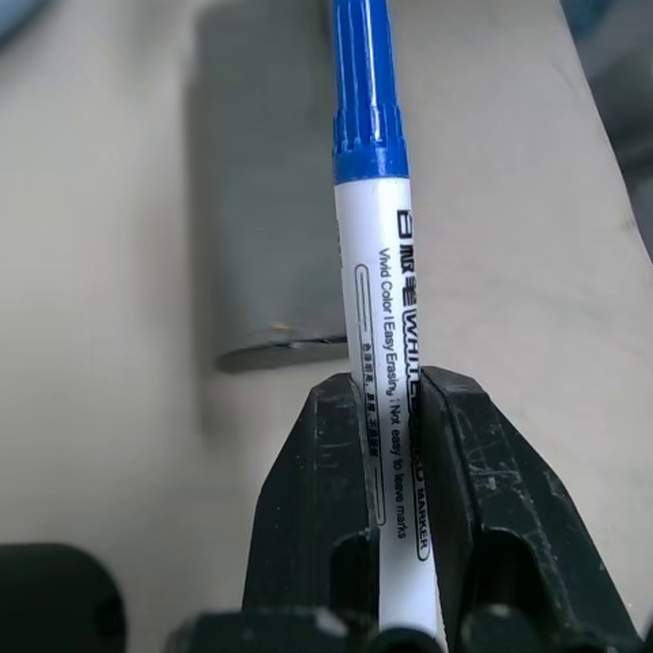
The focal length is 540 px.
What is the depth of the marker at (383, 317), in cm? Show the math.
Physical size ~ 1.2 cm
Edges: (347, 321), (415, 315)
Apparent size = sqrt((415 - 347)**2 + (321 - 315)**2) = 68 px
Depth = focal length * physical size / apparent size = 540 * 1.2 / 68 = 9.5 cm
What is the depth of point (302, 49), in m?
0.189
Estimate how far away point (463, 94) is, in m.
0.212
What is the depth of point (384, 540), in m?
0.096
